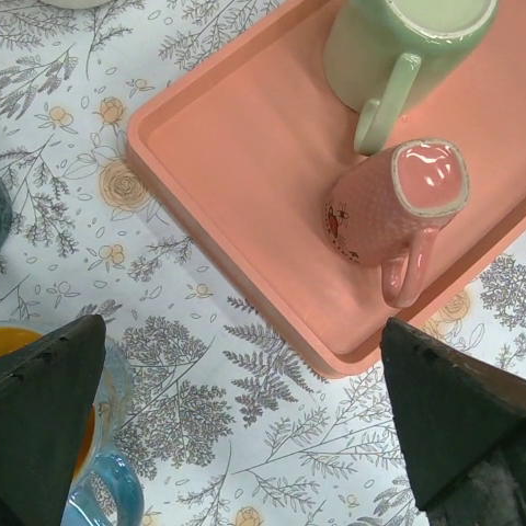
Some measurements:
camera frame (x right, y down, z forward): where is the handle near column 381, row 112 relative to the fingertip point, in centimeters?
(8.5, -11.4, 13.7)
